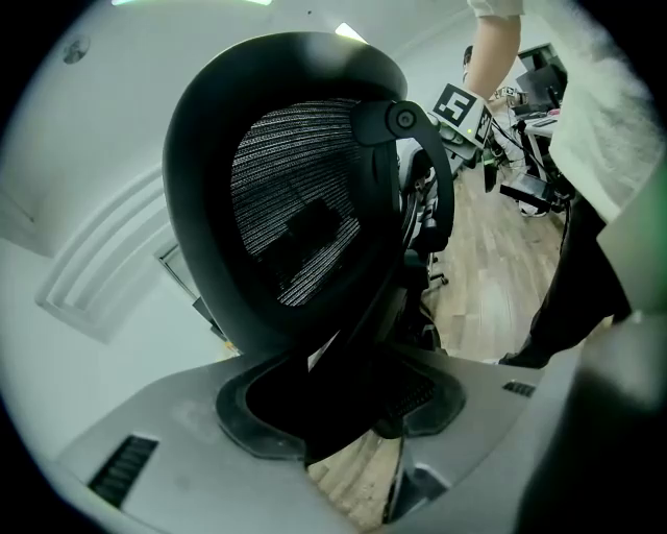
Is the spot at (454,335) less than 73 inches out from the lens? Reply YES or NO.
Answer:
YES.
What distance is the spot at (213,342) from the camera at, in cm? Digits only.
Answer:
100.9
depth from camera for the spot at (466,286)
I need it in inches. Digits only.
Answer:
40.9
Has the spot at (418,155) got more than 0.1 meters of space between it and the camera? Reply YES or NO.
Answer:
YES.
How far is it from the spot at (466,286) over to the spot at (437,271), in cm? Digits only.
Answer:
34.8
